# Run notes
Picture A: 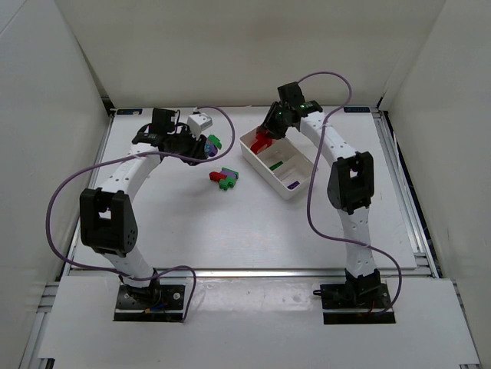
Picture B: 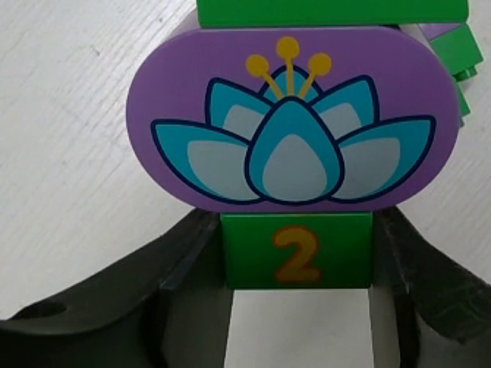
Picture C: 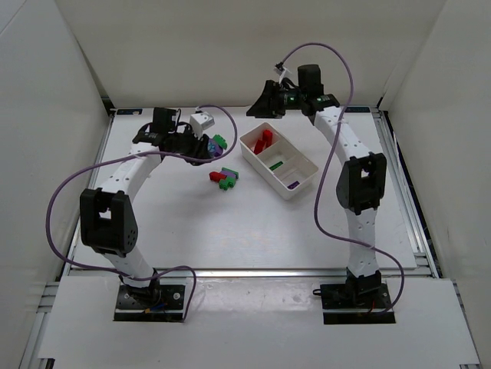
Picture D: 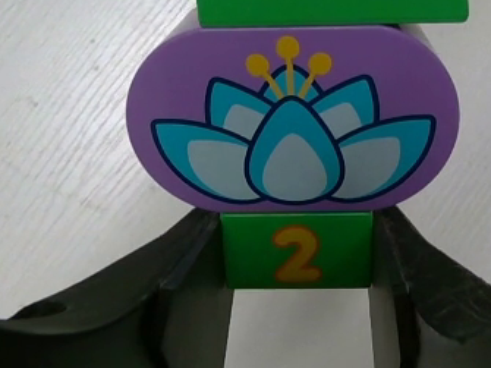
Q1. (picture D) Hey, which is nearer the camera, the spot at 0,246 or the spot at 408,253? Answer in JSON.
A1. {"result": "spot at 408,253"}

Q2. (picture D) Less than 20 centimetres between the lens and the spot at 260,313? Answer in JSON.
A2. {"result": false}

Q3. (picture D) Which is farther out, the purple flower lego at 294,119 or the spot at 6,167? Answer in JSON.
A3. {"result": "spot at 6,167"}

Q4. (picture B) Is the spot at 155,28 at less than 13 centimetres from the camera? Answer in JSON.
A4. {"result": false}

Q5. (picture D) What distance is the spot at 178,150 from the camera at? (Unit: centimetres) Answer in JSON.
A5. {"result_cm": 12}

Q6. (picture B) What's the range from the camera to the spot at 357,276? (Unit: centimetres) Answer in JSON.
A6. {"result_cm": 13}

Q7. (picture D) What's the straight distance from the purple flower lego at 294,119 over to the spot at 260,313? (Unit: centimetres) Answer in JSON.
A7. {"result_cm": 21}

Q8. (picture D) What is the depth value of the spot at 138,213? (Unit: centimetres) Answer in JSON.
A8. {"result_cm": 31}

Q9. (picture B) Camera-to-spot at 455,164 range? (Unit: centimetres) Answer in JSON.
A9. {"result_cm": 29}

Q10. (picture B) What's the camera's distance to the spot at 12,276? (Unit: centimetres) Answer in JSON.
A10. {"result_cm": 31}

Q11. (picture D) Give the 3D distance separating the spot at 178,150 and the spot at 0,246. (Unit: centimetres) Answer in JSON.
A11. {"result_cm": 22}

